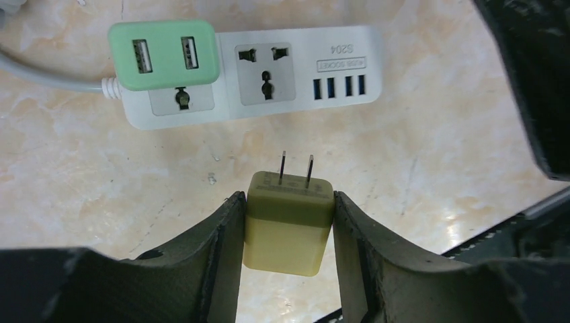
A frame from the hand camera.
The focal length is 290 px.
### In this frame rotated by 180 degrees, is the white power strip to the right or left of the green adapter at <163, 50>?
left

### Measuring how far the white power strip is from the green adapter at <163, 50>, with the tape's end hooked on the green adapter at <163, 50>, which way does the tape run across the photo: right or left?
right

